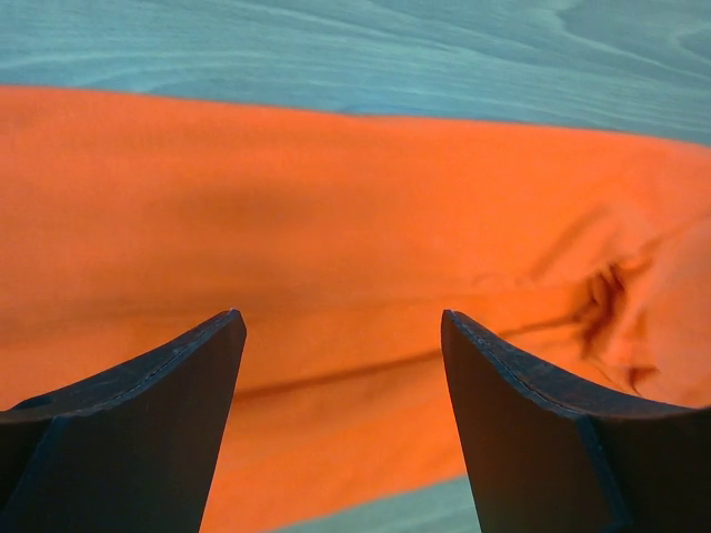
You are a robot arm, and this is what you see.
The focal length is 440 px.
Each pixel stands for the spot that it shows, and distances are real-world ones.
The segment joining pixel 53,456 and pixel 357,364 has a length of 19.5 cm.
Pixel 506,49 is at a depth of 25.2 cm.
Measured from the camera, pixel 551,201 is 27.3 cm away.
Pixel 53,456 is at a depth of 5.4 cm.
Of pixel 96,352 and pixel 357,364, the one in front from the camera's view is pixel 96,352.
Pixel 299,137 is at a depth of 21.4 cm.
